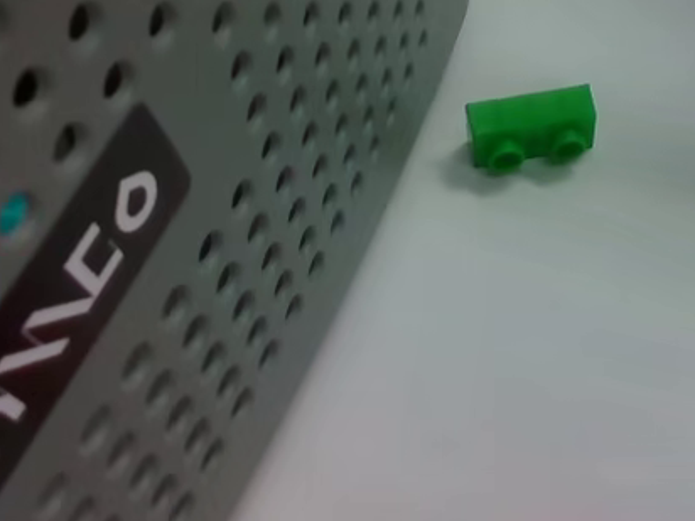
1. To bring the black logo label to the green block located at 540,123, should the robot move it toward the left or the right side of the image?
right
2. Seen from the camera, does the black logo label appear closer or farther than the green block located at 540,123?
closer
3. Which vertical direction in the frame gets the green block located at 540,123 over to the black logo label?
down
